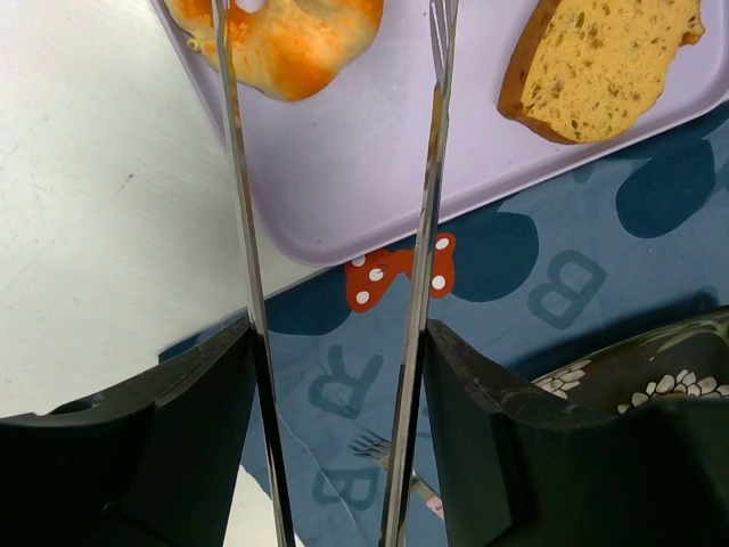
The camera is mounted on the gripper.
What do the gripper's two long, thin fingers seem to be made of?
Shiny metal
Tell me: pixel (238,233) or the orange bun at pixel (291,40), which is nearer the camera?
The orange bun at pixel (291,40).
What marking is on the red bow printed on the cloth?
The red bow has white polka dots on it.
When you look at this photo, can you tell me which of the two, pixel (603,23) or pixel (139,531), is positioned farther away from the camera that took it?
Pixel (603,23).
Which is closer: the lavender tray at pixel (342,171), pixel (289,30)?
Pixel (289,30).
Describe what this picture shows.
A gripper with two long fingers is held above a light purple tray with two pieces of bread or cake on it, with a blue printed cloth, a fork and part of a dark patterned dish nearby.
